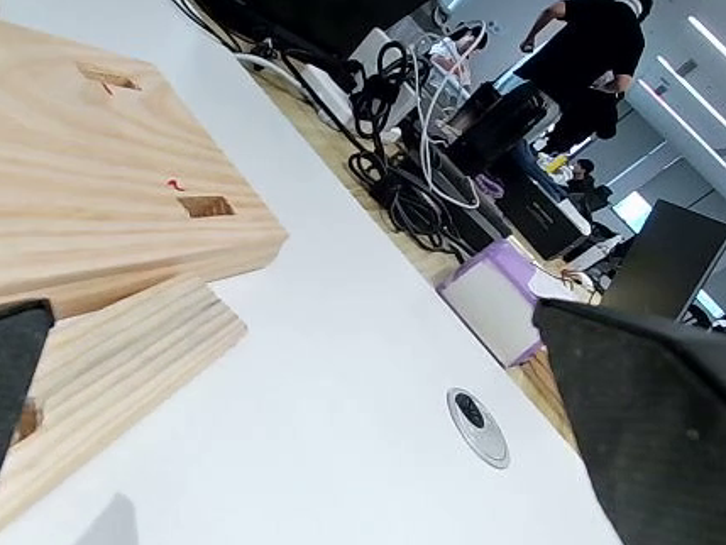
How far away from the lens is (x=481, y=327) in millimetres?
500

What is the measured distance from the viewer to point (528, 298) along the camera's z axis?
489 millimetres

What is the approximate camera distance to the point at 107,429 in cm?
14.5

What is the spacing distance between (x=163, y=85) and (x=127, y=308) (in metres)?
0.18

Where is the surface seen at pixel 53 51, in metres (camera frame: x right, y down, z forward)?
(-0.149, -0.107, 0.233)

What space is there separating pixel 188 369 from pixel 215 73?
1.080 feet

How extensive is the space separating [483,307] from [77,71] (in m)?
0.38

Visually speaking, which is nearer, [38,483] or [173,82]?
[38,483]

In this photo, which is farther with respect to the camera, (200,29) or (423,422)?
(200,29)

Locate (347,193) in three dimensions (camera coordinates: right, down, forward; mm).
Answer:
(-15, -72, 472)

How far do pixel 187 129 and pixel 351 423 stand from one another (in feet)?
0.61

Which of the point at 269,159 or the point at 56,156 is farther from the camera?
the point at 269,159

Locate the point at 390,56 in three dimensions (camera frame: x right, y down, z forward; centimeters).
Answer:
(3.2, -27.5, 67.3)

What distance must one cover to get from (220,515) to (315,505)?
0.155 ft

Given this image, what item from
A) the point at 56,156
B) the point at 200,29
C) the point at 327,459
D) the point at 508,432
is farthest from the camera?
the point at 200,29

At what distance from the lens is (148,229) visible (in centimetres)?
19.9

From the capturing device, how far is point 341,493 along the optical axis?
8.63 inches

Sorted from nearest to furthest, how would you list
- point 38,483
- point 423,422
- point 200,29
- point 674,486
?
point 674,486 < point 38,483 < point 423,422 < point 200,29

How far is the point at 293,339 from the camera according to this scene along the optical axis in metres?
0.27

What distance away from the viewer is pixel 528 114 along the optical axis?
1047 mm

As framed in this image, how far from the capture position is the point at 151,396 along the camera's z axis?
164mm

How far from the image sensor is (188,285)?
0.692 feet
